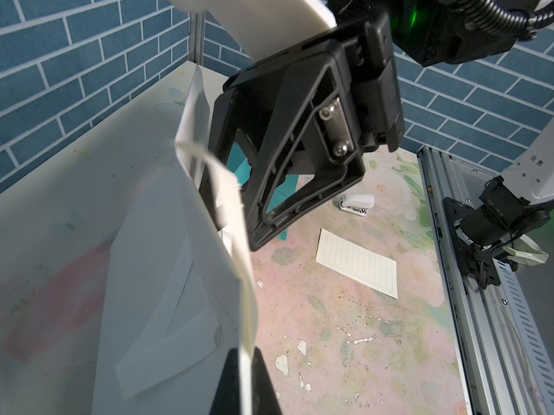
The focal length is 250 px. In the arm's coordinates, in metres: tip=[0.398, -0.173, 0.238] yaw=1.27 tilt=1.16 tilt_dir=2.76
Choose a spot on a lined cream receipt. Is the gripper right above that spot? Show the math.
Lined cream receipt: at (346, 257)
Going straight down, the gripper lands at: (203, 401)
Error right in the picture ≈ 0.222 m
Error up in the picture ≈ 0.186 m
Picture right, in the arm's axes = (cos(yaw), sin(yaw)) = (cos(1.27), sin(1.27)) = (0.296, 0.955)
Picture up, in the arm's axes = (-sin(yaw), cos(yaw)) = (-0.955, 0.296)
Move = error right * picture right + error up * picture up = 0.222 * (0.296, 0.955) + 0.186 * (-0.955, 0.296) = (-0.112, 0.267) m
New position = tip + move = (0.398, -0.173) + (-0.112, 0.267) = (0.286, 0.094) m
Length of the move = sqrt((-0.112)^2 + 0.267^2) = 0.290 m
Lined up (within 0.02 m)? 0.290 >= 0.02, so no
